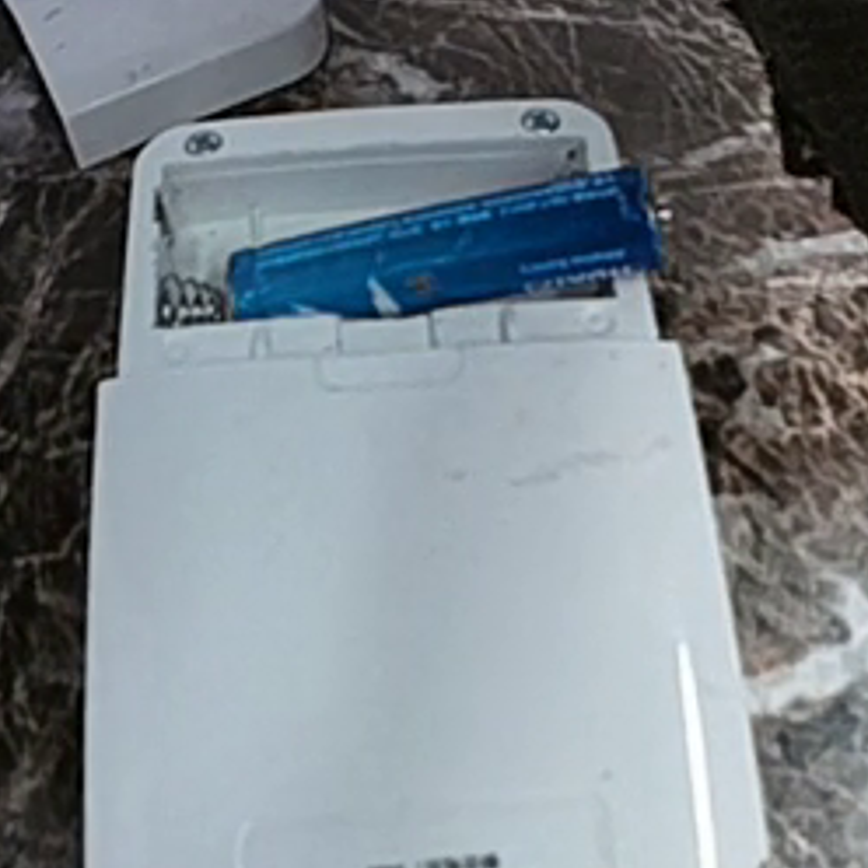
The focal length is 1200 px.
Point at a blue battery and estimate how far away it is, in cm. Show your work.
Position in the image: (568, 232)
Endpoints: (233, 301), (651, 217)
Span in the image = √((651 - 233)² + (301 - 217)²) = 426 px
True span ≈ 4.1 cm
Distance = focal length × true span / span in the image = 1200 × 4.1 / 426 = 11.5 cm
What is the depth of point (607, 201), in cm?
10.7
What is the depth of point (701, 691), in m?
0.096
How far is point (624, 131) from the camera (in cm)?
13.8
